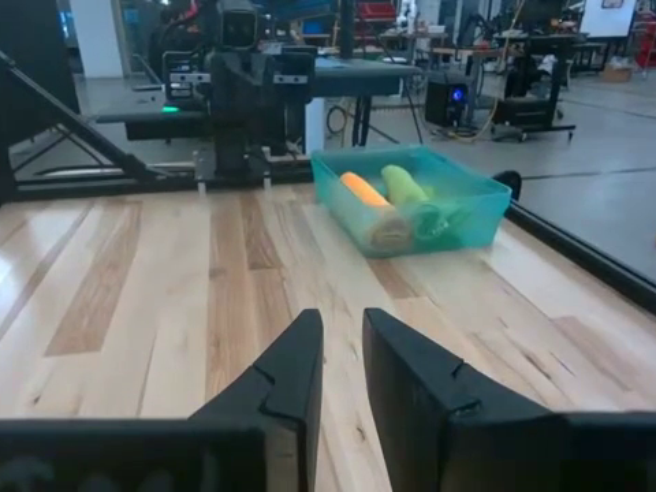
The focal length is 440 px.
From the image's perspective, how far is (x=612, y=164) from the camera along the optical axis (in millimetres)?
3293

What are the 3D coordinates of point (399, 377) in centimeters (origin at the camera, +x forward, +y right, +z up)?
(7.8, 1.2, -2.3)

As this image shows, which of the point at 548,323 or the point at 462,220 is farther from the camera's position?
the point at 462,220

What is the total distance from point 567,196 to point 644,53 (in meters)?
3.27

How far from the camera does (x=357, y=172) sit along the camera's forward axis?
703mm

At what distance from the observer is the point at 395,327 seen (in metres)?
0.09

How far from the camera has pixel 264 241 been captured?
21.59 inches

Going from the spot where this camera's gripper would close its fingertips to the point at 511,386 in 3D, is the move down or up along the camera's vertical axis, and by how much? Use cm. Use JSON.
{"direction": "down", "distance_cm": 8.4}

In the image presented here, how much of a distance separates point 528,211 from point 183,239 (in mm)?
457

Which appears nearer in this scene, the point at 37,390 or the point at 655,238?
the point at 37,390

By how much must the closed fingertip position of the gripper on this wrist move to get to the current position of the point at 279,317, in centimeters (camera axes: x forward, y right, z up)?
(29.0, -4.8, -4.6)

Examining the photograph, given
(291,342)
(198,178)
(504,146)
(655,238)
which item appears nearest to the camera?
(291,342)

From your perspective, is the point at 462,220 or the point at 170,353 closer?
the point at 170,353

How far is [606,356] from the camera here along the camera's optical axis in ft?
1.20

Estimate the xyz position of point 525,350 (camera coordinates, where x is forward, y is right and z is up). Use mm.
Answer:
(368, 160, -85)

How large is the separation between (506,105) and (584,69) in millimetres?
2195

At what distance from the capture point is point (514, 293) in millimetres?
450

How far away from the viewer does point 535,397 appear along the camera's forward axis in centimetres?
32.0

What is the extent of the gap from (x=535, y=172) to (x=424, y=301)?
3051 mm

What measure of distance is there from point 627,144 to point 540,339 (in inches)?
167.19

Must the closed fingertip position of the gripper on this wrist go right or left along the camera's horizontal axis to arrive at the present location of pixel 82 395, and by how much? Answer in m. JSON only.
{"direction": "left", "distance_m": 0.180}

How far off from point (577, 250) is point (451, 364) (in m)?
0.51

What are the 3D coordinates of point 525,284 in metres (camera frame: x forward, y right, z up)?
(0.465, 0.202, -0.040)

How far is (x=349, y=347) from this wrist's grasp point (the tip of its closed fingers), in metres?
0.26

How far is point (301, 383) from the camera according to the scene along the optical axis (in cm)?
6.6

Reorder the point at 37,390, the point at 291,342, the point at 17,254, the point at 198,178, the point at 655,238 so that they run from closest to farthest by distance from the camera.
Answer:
the point at 291,342, the point at 37,390, the point at 17,254, the point at 198,178, the point at 655,238

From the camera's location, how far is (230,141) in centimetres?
70.7
